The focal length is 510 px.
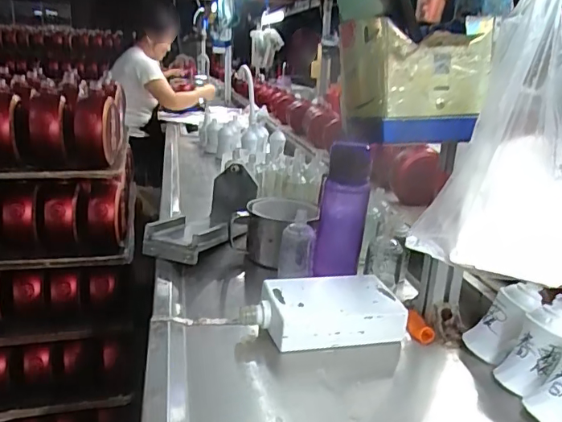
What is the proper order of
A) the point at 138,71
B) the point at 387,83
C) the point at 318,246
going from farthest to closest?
the point at 138,71 > the point at 318,246 > the point at 387,83

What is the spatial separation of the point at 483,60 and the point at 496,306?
0.999 ft

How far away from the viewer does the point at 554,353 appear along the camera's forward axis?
56.7 cm

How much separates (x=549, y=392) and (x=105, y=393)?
2.956ft

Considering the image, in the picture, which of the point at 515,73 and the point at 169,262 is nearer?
the point at 515,73

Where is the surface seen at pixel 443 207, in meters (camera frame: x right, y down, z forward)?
(0.164, -0.004, 0.513)

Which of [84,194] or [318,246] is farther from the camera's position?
[84,194]

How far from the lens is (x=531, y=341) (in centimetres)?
59.4

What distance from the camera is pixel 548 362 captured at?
56.6 centimetres

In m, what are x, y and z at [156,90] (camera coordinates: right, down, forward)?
(-0.599, -0.577, 2.444)

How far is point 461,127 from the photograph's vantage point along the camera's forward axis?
1.984ft

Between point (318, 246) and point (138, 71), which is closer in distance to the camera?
point (318, 246)

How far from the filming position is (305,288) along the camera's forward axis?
2.267 ft

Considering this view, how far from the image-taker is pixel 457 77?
574 mm

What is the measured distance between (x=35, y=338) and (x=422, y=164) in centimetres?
94.0

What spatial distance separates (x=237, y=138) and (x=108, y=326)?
2.976 feet

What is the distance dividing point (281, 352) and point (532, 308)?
309 mm

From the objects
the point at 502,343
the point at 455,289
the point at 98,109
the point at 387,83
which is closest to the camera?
the point at 387,83

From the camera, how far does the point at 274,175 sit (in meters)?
1.205

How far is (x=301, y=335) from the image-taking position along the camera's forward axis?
618 mm

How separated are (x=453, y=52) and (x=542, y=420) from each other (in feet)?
1.327

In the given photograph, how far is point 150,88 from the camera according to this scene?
7.901 ft

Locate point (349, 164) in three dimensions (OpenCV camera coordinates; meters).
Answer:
(0.102, -0.069, 0.760)
